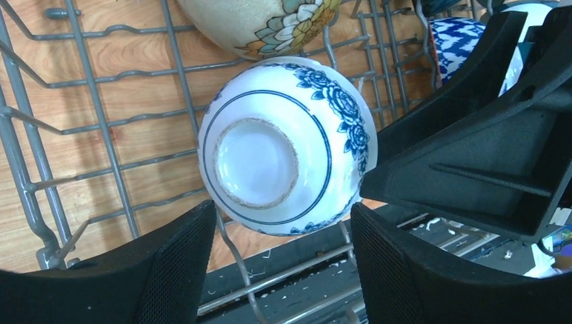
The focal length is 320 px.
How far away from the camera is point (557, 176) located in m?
0.13

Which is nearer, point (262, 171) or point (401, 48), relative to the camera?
point (262, 171)

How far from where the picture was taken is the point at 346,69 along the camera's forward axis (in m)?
0.29

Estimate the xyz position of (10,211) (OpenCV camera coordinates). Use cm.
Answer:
(-16.8, 3.0, 19.0)

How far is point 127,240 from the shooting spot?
21.5cm

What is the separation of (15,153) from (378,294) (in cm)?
13.8

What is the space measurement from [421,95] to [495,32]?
15.2 cm

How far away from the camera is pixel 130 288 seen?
2.64 inches

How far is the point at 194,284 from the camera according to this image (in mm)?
114

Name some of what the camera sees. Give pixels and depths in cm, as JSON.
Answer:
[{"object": "blue-and-white floral ceramic bowl", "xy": [283, 144], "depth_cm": 16.0}, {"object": "cream flowered bowl", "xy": [260, 18], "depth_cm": 17.2}]

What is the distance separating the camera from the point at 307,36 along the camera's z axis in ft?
0.66

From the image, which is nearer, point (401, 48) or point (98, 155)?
point (98, 155)

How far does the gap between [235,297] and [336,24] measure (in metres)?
0.25

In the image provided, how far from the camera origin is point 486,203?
0.15 meters

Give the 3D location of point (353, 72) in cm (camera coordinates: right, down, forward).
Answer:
(6.2, -8.2, 29.5)

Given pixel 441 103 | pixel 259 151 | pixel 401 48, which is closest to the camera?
pixel 259 151

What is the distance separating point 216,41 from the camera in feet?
0.65

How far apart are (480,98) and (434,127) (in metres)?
0.03
